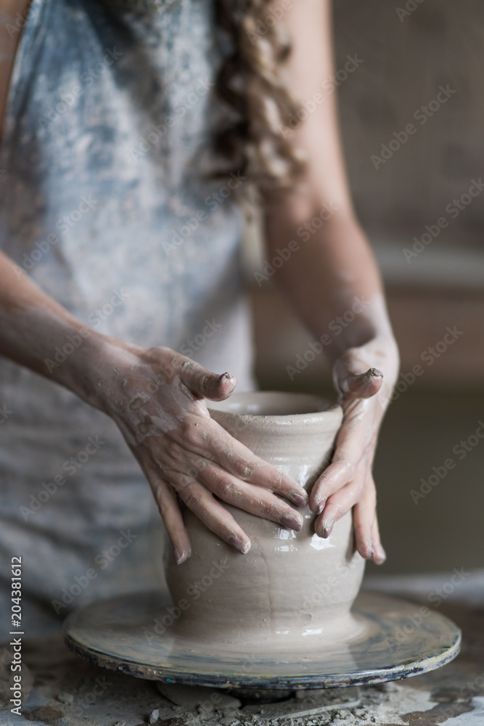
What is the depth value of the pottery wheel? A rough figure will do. The z-distance from the camera to the pottery wheel is 698 mm.
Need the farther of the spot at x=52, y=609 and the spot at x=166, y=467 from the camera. Comparing how far the spot at x=52, y=609 and the spot at x=166, y=467 are from the camera, the farther is the spot at x=52, y=609.
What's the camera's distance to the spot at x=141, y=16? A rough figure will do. Relative to the camera, the spot at x=141, y=16 sits at a depth of 963 mm.
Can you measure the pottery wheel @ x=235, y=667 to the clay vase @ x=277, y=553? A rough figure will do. The estimated distance from the clay vase @ x=277, y=553 to the pottery wheel @ x=235, y=667 is 82 mm.
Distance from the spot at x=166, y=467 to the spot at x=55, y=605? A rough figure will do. The distance separating the spot at x=55, y=605 and the spot at x=166, y=467 is roughly 300 mm.
